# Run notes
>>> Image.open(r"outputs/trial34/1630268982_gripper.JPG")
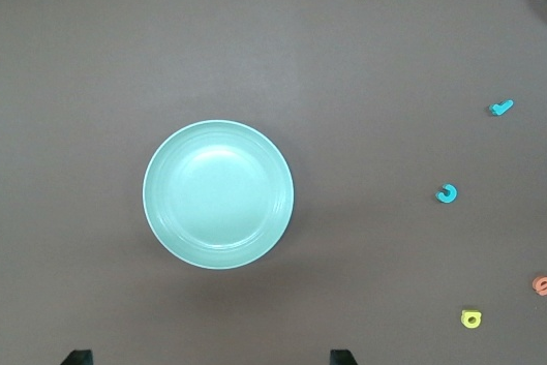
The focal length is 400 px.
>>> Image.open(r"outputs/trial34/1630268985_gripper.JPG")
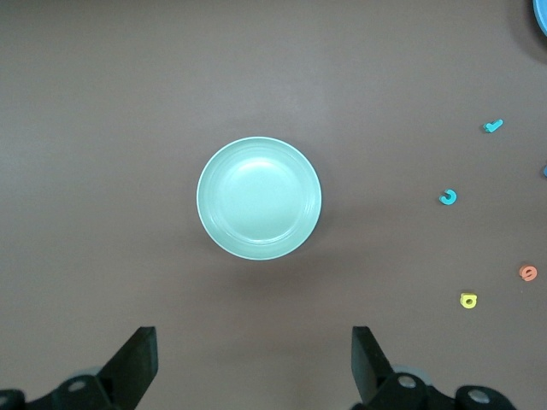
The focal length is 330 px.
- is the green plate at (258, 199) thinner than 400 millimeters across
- yes
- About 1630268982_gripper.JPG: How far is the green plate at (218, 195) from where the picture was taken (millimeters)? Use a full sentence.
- Seen from the camera, the green plate at (218, 195) lies at a depth of 544 millimeters.
